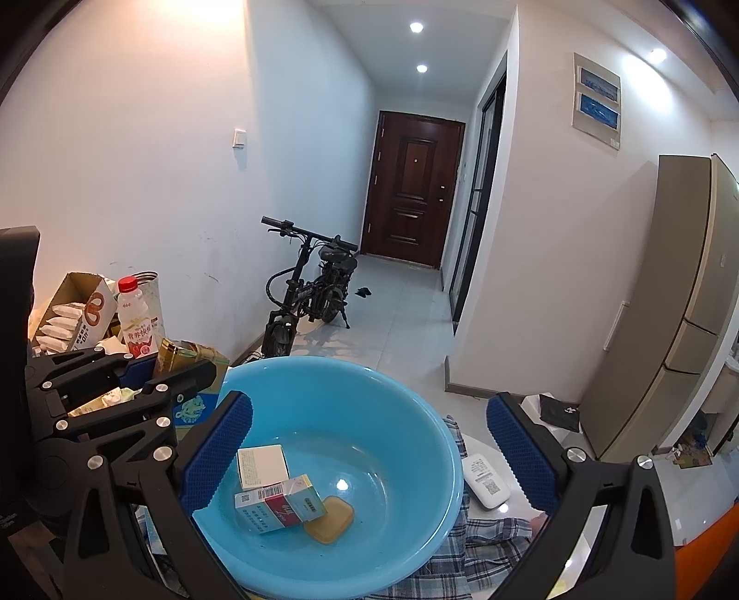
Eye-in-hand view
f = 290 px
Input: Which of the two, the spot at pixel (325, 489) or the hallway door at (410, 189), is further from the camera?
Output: The hallway door at (410, 189).
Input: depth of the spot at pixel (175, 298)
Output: About 3.2ft.
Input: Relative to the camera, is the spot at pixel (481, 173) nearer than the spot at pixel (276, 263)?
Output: No.
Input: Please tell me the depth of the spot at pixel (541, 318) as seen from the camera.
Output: About 4.3ft.
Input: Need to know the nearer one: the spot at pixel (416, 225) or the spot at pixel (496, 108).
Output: The spot at pixel (496, 108).
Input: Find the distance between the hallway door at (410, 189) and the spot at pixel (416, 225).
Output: About 1.7ft.
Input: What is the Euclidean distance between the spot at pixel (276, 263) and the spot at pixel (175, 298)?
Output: About 2.9ft.
